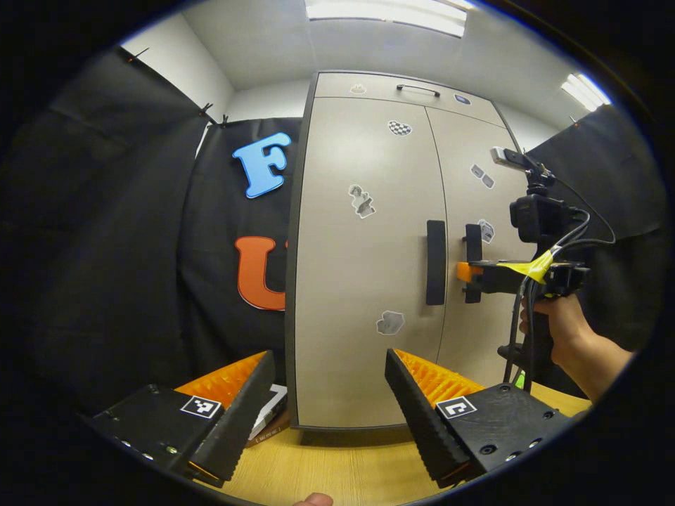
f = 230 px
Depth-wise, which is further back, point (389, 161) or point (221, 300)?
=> Point (221, 300), by depth.
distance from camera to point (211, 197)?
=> It's about 0.708 meters away.
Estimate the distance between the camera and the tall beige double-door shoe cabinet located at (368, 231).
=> About 0.338 meters.
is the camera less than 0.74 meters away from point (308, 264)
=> Yes
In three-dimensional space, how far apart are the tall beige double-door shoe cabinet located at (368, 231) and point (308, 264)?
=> Estimated: 0.106 meters.
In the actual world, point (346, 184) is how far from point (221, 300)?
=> About 0.614 meters.
